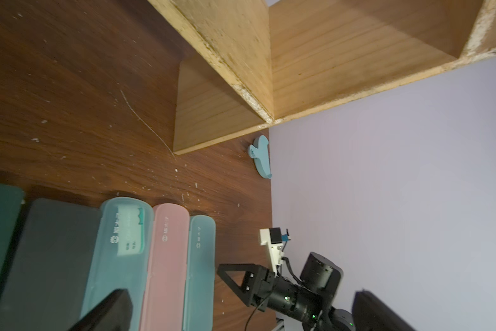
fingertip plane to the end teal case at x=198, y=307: 19.0 centimetres
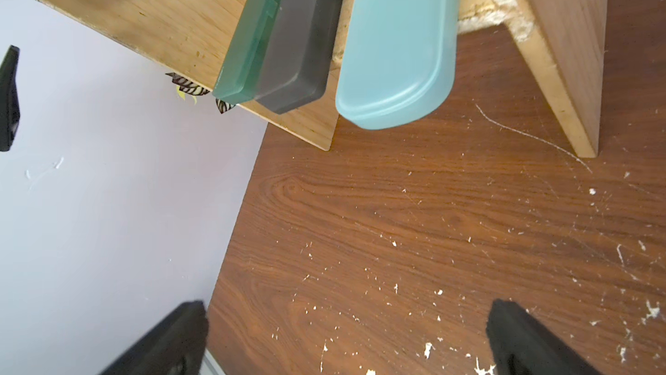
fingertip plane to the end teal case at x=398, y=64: 10.4 centimetres
